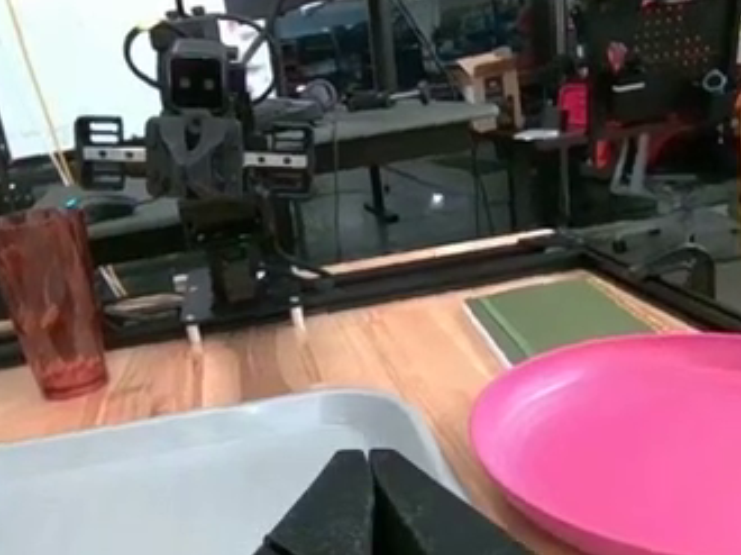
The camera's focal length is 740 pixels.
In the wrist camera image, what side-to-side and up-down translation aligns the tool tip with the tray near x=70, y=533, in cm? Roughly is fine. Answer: left: 15, down: 20
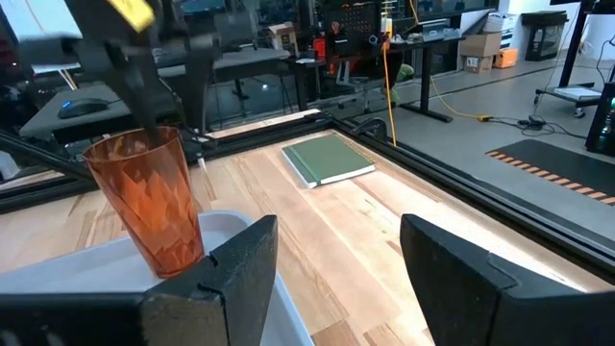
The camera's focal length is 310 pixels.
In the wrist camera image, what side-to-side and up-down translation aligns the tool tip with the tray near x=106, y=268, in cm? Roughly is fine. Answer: left: 27, down: 19
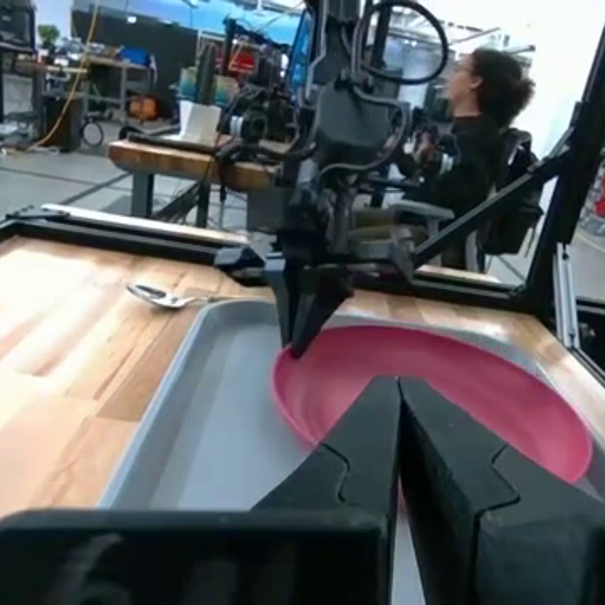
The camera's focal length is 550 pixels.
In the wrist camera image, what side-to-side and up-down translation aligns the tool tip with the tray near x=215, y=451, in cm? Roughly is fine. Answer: left: 11, down: 17
